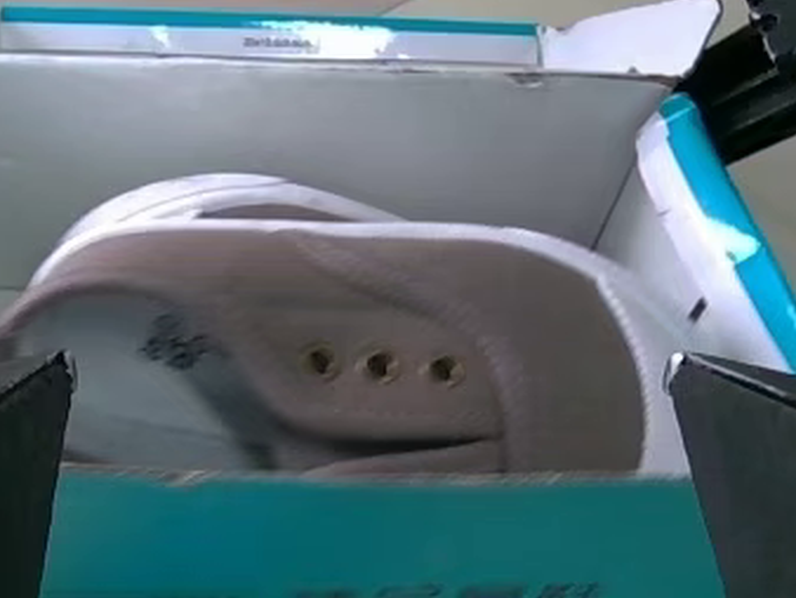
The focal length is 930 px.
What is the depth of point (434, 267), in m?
0.19
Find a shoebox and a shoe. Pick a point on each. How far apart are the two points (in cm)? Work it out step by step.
Shoebox: pixel (22, 114), depth ≈ 23.3 cm
Shoe: pixel (321, 347), depth ≈ 19.5 cm
Gap in the image plane ≈ 9.5 cm
Depth gap = 23.3 - 19.5 = 3.8 cm
Total distance = √(gap in the image plane² + depth gap²) = √(9.5² + 3.8²) = 10.2 cm
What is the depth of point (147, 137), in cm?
24.1
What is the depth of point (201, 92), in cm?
23.4
